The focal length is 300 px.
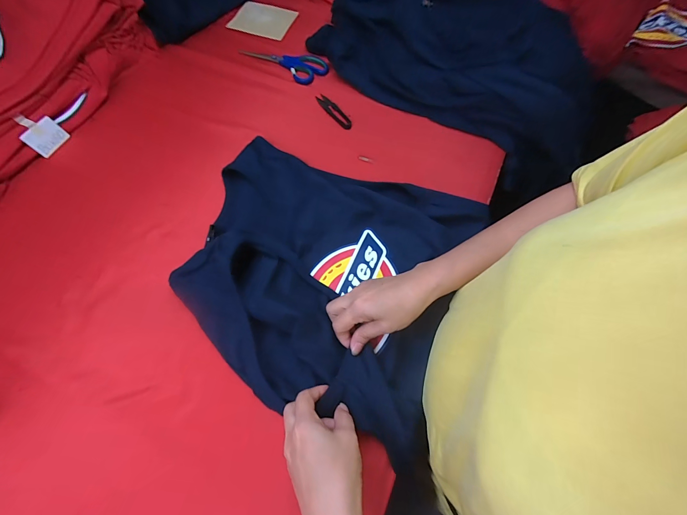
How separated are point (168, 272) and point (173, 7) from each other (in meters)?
0.582

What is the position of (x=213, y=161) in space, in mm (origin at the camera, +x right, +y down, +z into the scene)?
(-221, -164, 519)

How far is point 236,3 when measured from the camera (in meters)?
0.707

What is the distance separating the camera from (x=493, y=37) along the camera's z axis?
499 mm

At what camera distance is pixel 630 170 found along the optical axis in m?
0.232

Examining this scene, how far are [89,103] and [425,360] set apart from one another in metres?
0.703

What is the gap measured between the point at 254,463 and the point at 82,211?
451 millimetres

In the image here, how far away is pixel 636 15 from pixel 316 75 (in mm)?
780

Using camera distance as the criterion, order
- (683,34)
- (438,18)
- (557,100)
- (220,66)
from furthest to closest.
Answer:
1. (683,34)
2. (220,66)
3. (438,18)
4. (557,100)

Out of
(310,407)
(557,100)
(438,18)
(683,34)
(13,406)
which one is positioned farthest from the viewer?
(683,34)

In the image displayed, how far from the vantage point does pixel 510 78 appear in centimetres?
48.8

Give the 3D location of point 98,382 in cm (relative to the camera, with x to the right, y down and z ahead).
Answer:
(-29.5, 15.1, 36.7)

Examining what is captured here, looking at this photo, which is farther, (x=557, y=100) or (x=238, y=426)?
(x=557, y=100)

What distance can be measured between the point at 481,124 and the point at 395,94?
0.541ft

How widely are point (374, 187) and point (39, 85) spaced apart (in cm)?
55.0

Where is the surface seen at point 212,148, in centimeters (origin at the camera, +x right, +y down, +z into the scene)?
(-23.0, -19.2, 53.6)

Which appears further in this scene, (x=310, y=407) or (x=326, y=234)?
(x=326, y=234)

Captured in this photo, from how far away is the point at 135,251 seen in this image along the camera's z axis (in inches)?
17.33

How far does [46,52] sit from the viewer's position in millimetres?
482

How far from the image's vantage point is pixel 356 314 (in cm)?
34.6

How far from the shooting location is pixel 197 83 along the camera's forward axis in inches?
23.70

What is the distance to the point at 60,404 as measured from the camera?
35.5 centimetres

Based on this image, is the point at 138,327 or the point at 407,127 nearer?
the point at 138,327
